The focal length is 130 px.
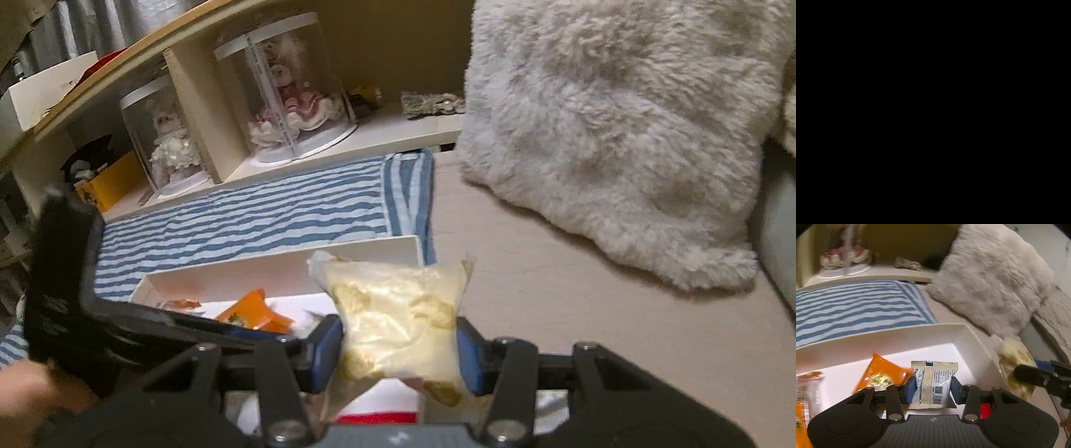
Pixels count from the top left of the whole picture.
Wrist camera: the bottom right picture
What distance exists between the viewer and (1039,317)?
32.9 centimetres

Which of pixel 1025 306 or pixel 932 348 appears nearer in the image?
pixel 932 348

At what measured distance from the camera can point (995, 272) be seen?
0.26 meters

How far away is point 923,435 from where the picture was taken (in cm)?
4.8

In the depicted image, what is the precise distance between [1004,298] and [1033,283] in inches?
4.79

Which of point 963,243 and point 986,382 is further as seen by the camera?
point 963,243

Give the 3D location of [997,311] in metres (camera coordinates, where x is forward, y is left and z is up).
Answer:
(0.311, -0.178, 0.106)

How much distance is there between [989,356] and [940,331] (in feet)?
0.30

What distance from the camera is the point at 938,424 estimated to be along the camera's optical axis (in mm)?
55

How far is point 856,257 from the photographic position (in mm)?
252

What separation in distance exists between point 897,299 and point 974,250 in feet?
0.80

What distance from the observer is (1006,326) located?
0.33 metres

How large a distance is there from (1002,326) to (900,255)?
0.55 meters

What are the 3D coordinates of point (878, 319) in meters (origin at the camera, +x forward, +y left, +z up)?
(0.213, 0.098, 0.054)

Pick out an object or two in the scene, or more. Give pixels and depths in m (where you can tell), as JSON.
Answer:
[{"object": "red wrapper", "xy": [985, 408]}, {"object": "beige packet", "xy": [935, 382], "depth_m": 0.139}, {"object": "striped blanket", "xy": [856, 306], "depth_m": 0.212}, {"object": "orange packet", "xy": [880, 376], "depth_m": 0.136}, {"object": "white box", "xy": [892, 337], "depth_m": 0.171}]

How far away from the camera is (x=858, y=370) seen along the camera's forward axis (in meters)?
0.16

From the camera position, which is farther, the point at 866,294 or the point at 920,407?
the point at 866,294

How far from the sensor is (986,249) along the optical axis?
23.8 centimetres
